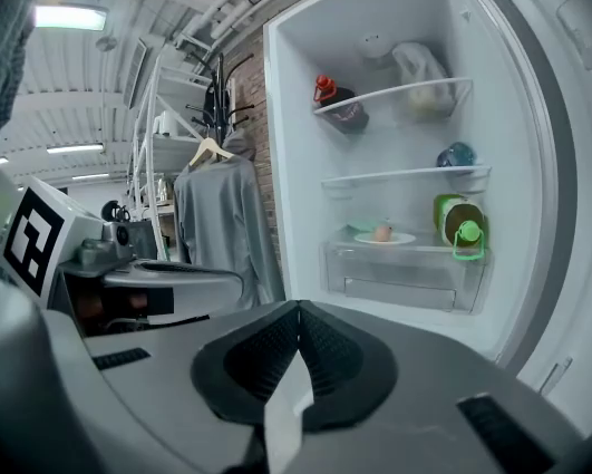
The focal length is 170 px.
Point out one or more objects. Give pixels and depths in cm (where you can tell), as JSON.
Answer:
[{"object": "fridge", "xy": [521, 108]}, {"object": "red cap", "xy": [323, 84], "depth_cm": 32.5}]

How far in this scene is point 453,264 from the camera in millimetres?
276

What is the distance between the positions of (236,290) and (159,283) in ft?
0.201

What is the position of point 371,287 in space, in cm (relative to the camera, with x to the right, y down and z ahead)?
(18.7, 12.7, 39.4)

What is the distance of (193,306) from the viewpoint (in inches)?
4.41

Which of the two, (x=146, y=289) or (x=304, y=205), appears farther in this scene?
(x=304, y=205)

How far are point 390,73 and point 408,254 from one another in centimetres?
62.3

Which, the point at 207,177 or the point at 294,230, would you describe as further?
the point at 207,177

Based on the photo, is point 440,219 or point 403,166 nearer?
point 440,219

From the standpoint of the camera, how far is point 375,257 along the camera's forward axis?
376 millimetres

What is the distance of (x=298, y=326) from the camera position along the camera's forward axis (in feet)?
0.347

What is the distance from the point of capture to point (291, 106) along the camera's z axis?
0.330 m

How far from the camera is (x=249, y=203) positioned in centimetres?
57.5

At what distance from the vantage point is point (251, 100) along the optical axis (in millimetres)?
1058

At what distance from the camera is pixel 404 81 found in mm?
343

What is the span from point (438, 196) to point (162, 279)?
63.9cm

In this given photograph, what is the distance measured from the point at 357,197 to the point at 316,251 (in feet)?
1.169

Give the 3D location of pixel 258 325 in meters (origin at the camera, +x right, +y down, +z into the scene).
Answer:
(-0.017, 0.041, 0.074)
